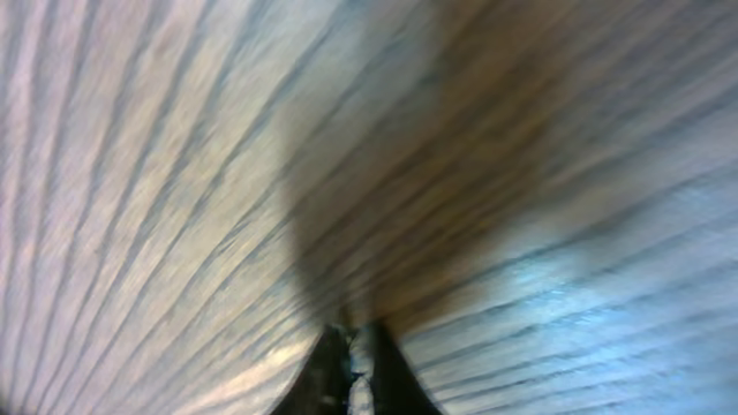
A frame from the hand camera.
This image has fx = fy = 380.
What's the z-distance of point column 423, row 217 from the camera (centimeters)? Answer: 7.6 cm
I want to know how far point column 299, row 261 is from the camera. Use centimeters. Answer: 9.2 cm
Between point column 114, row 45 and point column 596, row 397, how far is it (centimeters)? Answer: 13.2 cm
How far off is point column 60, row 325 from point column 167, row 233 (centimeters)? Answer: 8.6 cm
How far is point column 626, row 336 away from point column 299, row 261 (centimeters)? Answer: 7.3 cm
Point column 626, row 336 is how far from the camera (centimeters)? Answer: 7.6 cm
